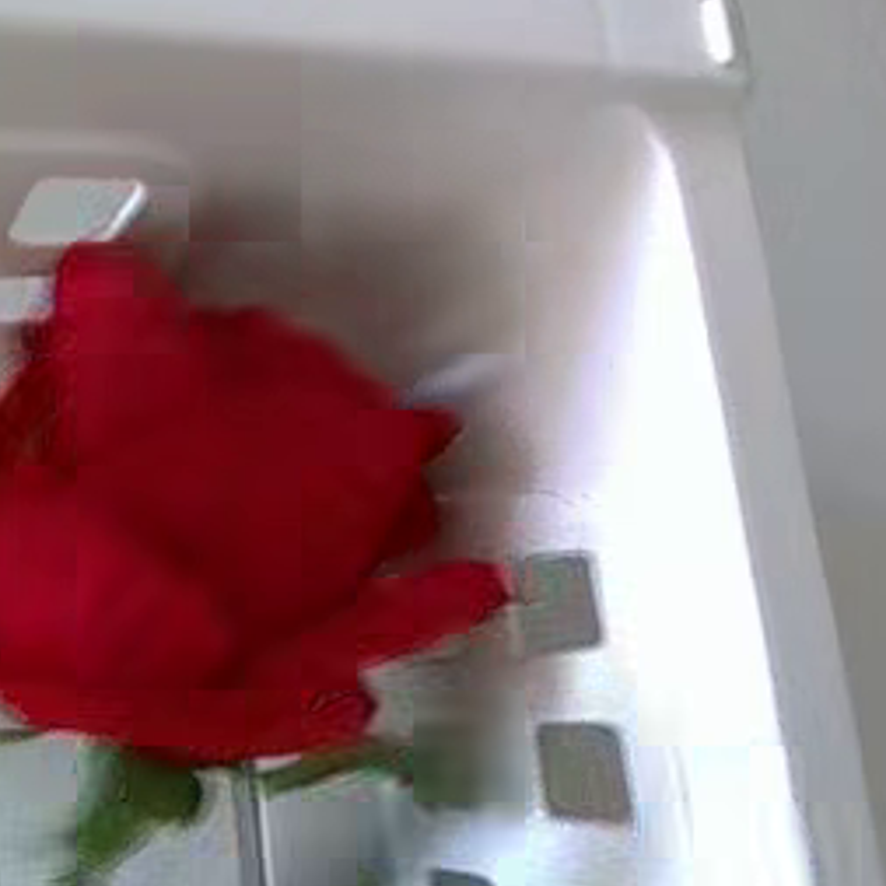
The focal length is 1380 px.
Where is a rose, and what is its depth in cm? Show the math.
Position in the image: (152, 516)
Opposite edges: (94, 734), (331, 349)
Size in pixels = sqrt((331 - 94)^2 + (734 - 349)^2) = 452 px
True size: about 6.2 cm
Distance from the camera = focal length * true size / size in pixels = 1380 * 6.2 / 452 = 18.9 cm
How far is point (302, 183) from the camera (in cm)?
19.8
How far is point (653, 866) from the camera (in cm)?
19.8
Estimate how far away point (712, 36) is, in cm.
19.4
